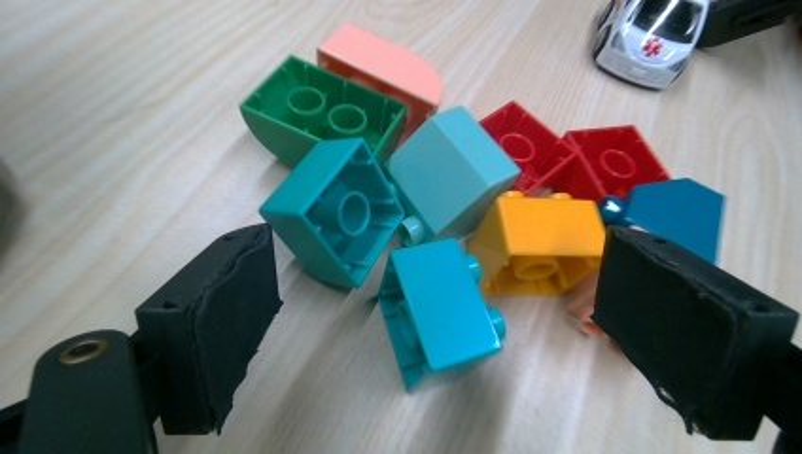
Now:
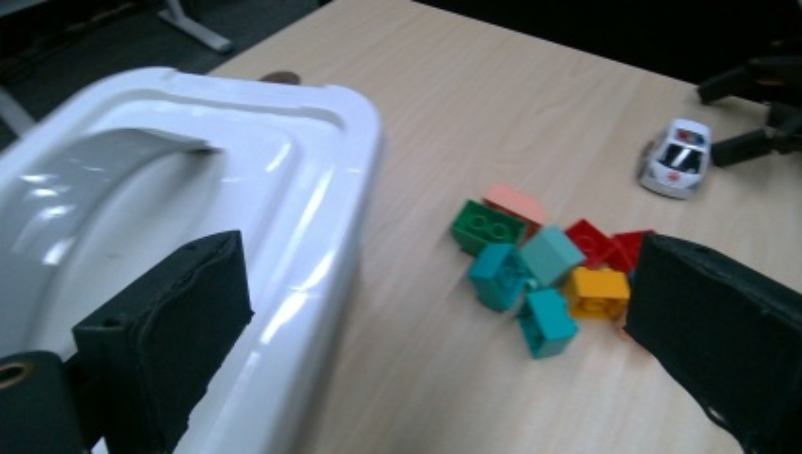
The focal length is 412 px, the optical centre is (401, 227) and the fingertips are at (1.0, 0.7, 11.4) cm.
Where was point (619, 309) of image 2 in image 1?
[579, 276]
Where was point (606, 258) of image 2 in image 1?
[556, 174]
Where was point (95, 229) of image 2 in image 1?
out of view
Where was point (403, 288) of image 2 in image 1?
[136, 240]
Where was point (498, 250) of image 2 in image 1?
[334, 156]
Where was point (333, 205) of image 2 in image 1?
out of view
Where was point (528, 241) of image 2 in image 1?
[409, 138]
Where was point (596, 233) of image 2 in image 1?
[537, 129]
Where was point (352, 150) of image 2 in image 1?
out of view
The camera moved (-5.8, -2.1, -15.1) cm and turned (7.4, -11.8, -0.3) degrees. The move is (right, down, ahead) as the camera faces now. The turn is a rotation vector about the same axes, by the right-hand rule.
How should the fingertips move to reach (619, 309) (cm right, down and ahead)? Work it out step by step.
Match in image 1: (579, 276)
Lens distortion: small
With the camera's turn undone = (579, 276) rotated by (-7.4, 11.8, 0.3) degrees = (698, 342)
Shift in x = 698 - 619 = 79 px
Pixels from centre = 698 - 401 = 297 px
Depth = (focal length · move right - pixels from centre · move ahead) / shift = (412 · (-5.8) - 297 · (-15.1)) / 79 = (-2389.6 - (-4484.7)) / 79 = 2095.1 / 79 = 26.5 cm
Right of the camera ≈ 14.2 cm
Down from the camera ≈ 5.3 cm
From the fingertips = (right, down, depth) - fingertips = (14.2, 5.3, 26.5) - (1.0, 0.7, 11.4) = (13.2, 4.6, 15.1) cm
Between the fingers? no
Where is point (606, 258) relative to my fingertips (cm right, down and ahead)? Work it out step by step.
Match in image 1: (556, 174)
Lens distortion: small
With the camera's turn undone = (556, 174) rotated by (-7.4, 11.8, 0.3) degrees = (661, 226)
Shift in x = 661 - 606 = 55 px
Pixels from centre = 661 - 401 = 260 px
Depth = (focal length · move right - pixels from centre · move ahead) / shift = (412 · (-5.8) - 260 · (-15.1)) / 55 = (-2389.6 - (-3926)) / 55 = 1536.4 / 55 = 27.9 cm
Right of the camera = (x - centre x) · depth / focal length = (606 - 401) · 27.9 / 412 = 13.9 cm
Down from the camera = (y - centre y) · depth / focal length = (258 - 227) · 27.9 / 412 = 2.1 cm
From the fingertips = (right, down, depth) - fingertips = (13.9, 2.1, 27.9) - (1.0, 0.7, 11.4) = (12.9, 1.4, 16.5) cm
Between the fingers? no
